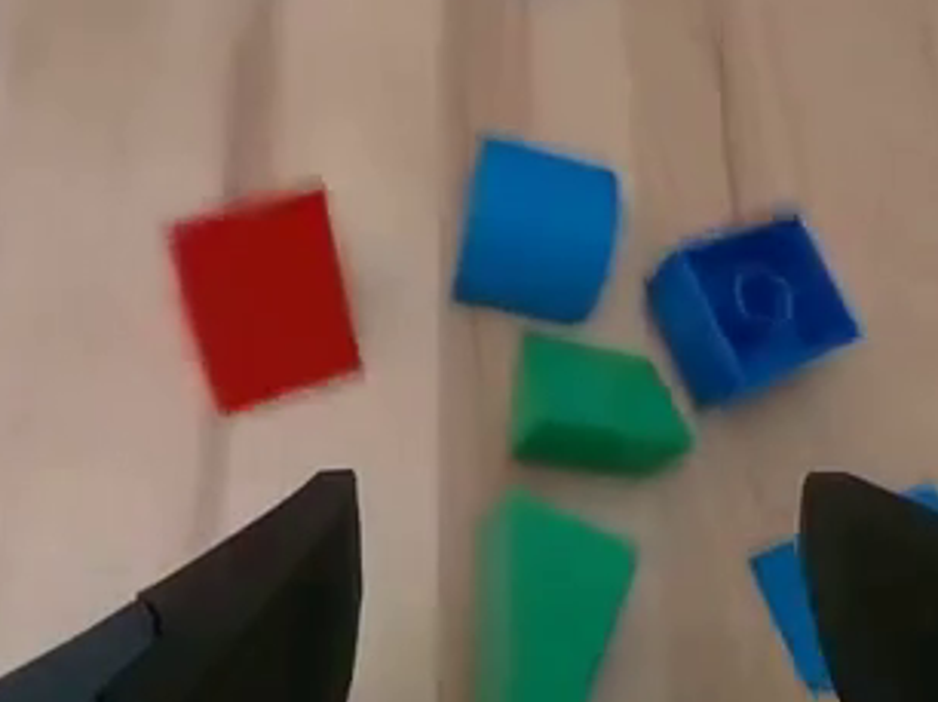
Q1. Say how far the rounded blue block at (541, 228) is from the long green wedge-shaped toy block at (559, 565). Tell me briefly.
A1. I get 0.071 meters.

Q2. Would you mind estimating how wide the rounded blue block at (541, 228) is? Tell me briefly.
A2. Probably around 0.031 meters.

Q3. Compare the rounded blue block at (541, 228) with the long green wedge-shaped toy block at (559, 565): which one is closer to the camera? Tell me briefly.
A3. That would be the long green wedge-shaped toy block.

